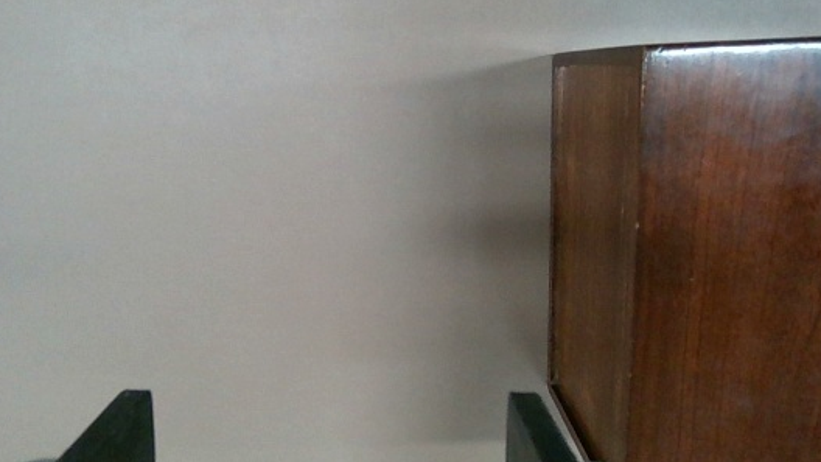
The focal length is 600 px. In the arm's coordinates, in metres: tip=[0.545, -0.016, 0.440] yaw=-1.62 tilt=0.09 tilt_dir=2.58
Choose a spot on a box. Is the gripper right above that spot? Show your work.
Box: pixel (736, 283)
Where the gripper would land: (376, 185)
Error right in the picture ≈ 0.242 m
Error up in the picture ≈ -0.036 m
Picture right, in the arm's axes = (cos(yaw), sin(yaw)) = (cos(-1.62), sin(-1.62)) = (-0.049, -0.999)
Picture up, in the arm's axes = (-sin(yaw), cos(yaw)) = (0.999, -0.049)
Move = error right × picture right + error up × picture up = 0.242 × (-0.049, -0.999) + (-0.036) × (0.999, -0.049) = (-0.048, -0.240) m
Goal = tip + move = (0.545, -0.016) + (-0.048, -0.240) = (0.497, -0.256) m
Length of the move = √((-0.048)² + (-0.240)²) = 0.245 m
Lined up (within 0.02 m)? 0.245 ≥ 0.02, so no
